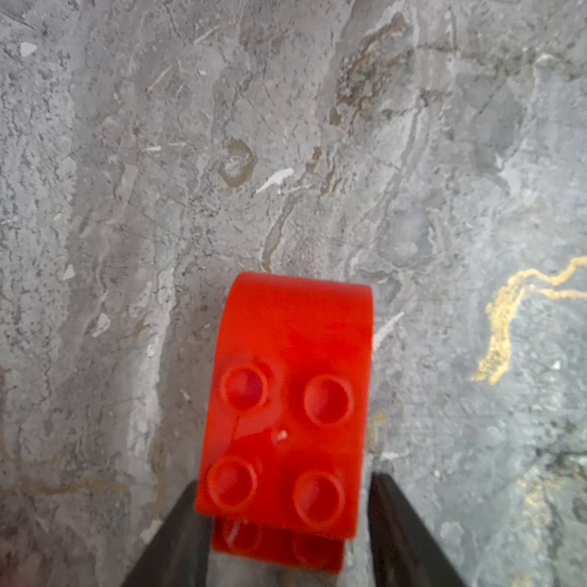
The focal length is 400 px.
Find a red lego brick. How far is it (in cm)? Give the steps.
Pixel: (286, 418)
Endpoints: (211, 396), (365, 414)
Size in the image = sqrt((365 - 211)^2 + (414 - 396)^2) = 155 px
Actual size ≈ 2.9 cm
Depth = focal length * actual size / size in the image = 400 * 2.9 / 155 = 7.5 cm
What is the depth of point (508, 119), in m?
0.12
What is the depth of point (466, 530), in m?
0.11
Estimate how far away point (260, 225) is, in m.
0.12
